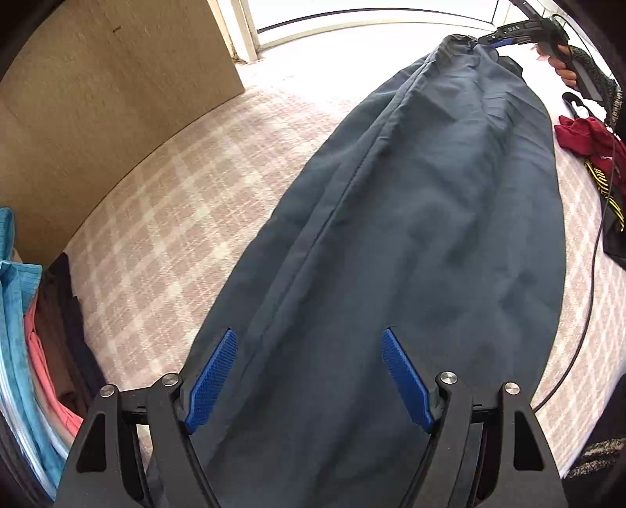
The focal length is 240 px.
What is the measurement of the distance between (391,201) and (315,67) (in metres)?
0.261

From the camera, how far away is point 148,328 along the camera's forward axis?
18.5 centimetres

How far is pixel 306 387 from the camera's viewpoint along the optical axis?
131 millimetres

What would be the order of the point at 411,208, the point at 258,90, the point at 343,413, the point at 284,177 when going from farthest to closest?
the point at 258,90 > the point at 284,177 > the point at 411,208 > the point at 343,413

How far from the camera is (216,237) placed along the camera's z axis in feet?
0.659

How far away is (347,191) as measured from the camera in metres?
0.157

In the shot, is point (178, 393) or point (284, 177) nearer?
point (178, 393)

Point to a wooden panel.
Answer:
(98, 97)

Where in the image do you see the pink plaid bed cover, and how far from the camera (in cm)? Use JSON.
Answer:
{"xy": [176, 215], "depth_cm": 21.1}

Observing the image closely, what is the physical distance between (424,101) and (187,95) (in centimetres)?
24.6

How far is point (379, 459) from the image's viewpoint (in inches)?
4.35

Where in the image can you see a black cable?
[591,294]

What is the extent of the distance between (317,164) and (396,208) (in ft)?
0.232

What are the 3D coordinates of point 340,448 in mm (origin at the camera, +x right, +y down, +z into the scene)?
(19, 113, 116)

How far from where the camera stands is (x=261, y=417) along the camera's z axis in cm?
12.8

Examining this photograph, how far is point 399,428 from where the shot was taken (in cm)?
11.7

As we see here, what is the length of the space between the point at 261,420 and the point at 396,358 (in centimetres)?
9.7

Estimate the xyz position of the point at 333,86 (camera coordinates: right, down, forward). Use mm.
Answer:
(30, -224, 241)

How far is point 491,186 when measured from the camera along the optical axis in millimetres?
159

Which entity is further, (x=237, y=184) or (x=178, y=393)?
(x=237, y=184)
